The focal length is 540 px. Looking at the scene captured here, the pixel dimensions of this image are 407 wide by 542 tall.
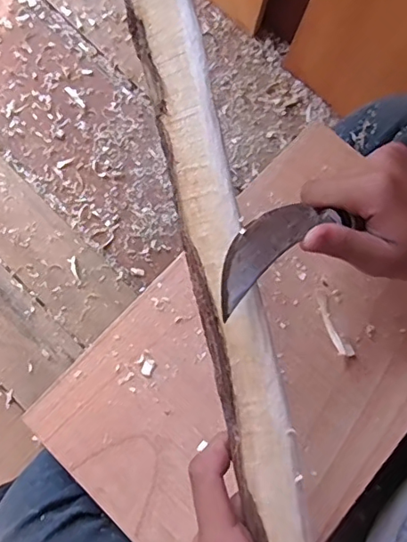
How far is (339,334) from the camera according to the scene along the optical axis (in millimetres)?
406

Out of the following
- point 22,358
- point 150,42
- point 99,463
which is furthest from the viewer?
point 22,358

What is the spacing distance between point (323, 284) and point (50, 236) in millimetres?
347

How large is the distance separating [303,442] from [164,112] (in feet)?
0.80

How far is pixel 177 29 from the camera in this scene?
276 millimetres

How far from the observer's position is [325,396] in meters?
0.40

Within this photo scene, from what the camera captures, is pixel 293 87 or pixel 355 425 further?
pixel 293 87

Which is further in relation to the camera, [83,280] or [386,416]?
[83,280]

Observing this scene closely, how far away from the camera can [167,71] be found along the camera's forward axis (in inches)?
11.07

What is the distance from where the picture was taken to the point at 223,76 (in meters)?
0.66

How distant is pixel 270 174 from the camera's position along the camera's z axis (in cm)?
43.0

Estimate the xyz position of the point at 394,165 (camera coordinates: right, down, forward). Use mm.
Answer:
(113, -62, 316)

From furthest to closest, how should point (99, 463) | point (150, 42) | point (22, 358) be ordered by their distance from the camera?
point (22, 358) > point (99, 463) > point (150, 42)

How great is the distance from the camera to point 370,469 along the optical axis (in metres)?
0.39

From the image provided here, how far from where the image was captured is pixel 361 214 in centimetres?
31.9

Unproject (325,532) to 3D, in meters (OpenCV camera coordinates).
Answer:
(0.079, 0.170, 0.371)

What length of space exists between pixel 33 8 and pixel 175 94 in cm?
50.1

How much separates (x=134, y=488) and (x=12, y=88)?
0.50 meters

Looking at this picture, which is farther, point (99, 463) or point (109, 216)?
point (109, 216)

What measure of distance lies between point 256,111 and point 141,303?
0.35 m

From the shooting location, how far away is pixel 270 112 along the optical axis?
0.66 metres

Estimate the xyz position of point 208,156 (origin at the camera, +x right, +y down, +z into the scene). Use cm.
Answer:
(0.3, -6.1, 27.8)

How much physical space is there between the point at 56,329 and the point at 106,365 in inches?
9.47
